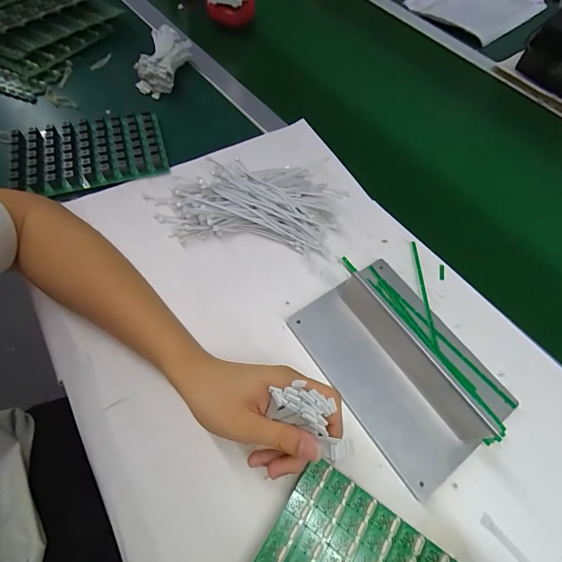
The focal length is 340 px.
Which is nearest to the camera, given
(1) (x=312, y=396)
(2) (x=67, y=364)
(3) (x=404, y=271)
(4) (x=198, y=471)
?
(1) (x=312, y=396)

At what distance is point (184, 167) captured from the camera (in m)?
0.451

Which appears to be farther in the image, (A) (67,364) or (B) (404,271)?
(B) (404,271)

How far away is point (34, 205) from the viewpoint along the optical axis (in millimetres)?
332

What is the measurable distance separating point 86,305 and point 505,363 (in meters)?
0.421

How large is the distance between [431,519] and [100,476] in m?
0.300

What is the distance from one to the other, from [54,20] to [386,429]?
753 mm

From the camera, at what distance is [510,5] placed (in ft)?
2.508

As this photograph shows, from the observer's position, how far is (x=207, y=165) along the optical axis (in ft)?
1.416

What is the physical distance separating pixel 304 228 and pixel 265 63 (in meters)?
0.421

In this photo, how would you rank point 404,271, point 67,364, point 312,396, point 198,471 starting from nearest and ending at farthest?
point 312,396 < point 198,471 < point 67,364 < point 404,271

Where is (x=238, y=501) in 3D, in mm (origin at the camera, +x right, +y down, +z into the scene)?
(-37, 189, 290)

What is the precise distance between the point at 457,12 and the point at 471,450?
854 millimetres

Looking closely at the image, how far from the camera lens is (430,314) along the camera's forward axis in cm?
36.8

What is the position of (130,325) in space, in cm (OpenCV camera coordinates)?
(-13.3, 3.9, 29.9)

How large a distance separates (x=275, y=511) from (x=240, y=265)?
245 mm

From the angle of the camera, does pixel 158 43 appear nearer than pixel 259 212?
No

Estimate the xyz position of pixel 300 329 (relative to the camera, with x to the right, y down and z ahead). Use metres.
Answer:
(0.021, 0.051, 0.352)

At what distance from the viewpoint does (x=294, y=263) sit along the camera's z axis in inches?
15.60

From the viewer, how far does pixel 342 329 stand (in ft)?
1.138

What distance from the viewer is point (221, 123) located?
51.5 cm

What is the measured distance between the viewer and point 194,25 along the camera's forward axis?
0.635 m

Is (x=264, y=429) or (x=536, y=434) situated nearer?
(x=264, y=429)
